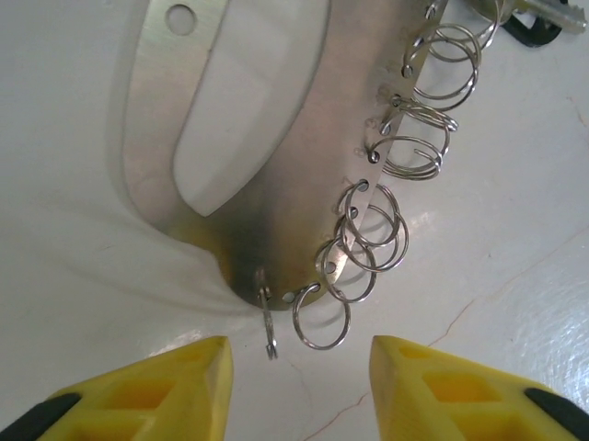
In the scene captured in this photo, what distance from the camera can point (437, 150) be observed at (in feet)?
0.423

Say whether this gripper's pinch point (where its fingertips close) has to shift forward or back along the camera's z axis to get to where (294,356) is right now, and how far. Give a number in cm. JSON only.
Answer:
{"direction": "forward", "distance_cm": 3.7}

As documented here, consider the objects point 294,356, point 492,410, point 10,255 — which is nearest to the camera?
point 492,410

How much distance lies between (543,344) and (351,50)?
5.86 inches

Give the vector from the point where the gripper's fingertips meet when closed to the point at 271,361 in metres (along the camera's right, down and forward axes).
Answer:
(-0.010, 0.016, 0.036)

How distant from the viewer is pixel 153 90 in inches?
4.13

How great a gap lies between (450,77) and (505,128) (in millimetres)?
30

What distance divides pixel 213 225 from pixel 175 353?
45 millimetres

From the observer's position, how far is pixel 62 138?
102 millimetres

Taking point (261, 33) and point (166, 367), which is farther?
point (261, 33)

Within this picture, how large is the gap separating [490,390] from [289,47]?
0.103 metres

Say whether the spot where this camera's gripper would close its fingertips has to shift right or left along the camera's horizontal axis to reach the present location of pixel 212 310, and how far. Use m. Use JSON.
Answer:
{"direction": "left", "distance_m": 0.029}

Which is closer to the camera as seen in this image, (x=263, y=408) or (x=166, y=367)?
(x=166, y=367)

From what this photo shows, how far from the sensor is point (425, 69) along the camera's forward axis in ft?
0.402

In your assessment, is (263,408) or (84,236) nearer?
(84,236)

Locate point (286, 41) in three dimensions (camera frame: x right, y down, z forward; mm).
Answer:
(-3, -55, 111)

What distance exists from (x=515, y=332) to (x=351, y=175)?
102 mm

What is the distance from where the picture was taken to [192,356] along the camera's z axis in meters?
0.081

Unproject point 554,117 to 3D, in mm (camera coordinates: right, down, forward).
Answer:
(99, -40, 137)

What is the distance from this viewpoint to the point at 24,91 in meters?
0.098

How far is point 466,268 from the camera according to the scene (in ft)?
0.462

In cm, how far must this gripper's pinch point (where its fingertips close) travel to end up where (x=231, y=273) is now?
3.9

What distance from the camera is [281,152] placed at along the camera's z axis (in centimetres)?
11.7

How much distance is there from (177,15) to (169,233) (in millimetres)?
64

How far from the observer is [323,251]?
0.413ft

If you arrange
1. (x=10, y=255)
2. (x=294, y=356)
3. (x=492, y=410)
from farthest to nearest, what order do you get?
(x=294, y=356), (x=10, y=255), (x=492, y=410)

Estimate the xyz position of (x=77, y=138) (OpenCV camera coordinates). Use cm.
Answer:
(-6.2, -2.3, 10.3)
